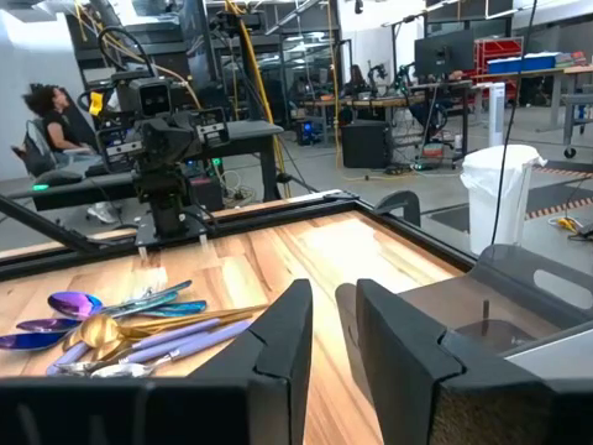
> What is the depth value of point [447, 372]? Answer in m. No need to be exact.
About 0.06m.
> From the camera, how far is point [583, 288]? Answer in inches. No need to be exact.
About 13in.
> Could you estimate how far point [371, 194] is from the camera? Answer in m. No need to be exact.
About 3.85m.
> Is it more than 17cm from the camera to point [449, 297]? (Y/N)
Y.
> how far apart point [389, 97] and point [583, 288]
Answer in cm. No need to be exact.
About 473cm.
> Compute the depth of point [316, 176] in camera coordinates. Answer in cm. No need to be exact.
About 482cm.
